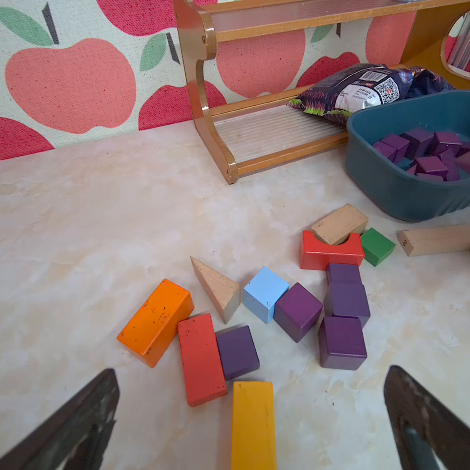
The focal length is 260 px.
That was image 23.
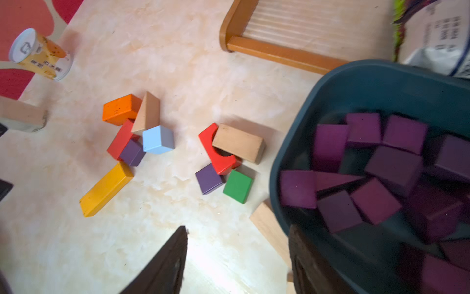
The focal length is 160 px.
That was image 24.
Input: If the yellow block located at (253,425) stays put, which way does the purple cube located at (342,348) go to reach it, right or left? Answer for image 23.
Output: Left.
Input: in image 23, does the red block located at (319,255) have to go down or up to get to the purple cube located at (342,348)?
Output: Down.
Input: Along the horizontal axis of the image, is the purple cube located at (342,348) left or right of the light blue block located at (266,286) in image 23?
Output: Right.
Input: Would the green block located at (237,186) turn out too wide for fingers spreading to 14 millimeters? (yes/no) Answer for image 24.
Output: Yes.
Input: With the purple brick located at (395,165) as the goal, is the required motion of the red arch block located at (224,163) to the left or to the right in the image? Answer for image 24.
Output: Right.
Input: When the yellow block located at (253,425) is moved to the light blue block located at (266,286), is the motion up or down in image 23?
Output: Up.
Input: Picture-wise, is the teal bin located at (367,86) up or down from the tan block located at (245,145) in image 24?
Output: Up.
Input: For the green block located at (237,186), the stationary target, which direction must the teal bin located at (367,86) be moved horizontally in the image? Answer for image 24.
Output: Left.
